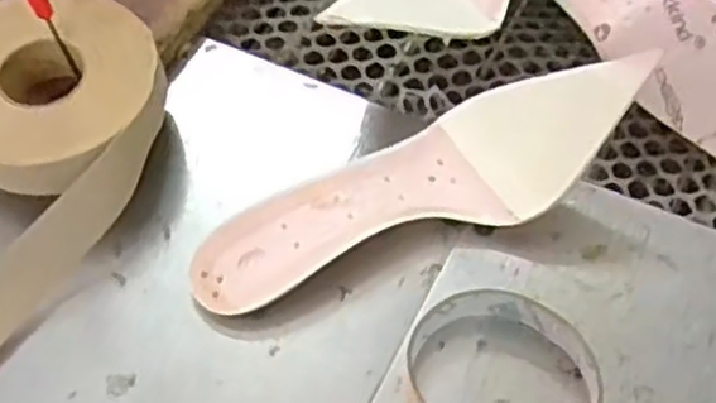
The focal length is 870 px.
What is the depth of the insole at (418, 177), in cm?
40.2
